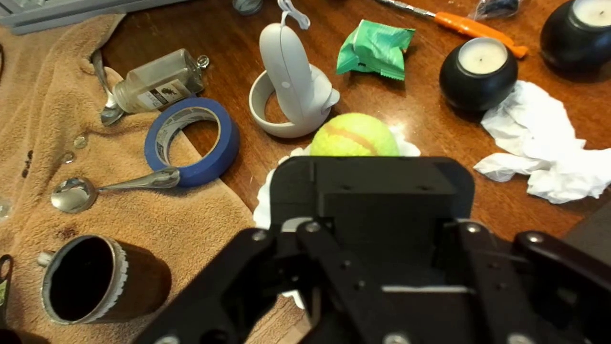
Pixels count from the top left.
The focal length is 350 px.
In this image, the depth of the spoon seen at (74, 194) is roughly 0.418 meters.
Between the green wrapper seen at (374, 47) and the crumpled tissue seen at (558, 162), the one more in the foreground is the crumpled tissue.
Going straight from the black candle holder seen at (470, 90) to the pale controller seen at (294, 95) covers 0.162 meters.
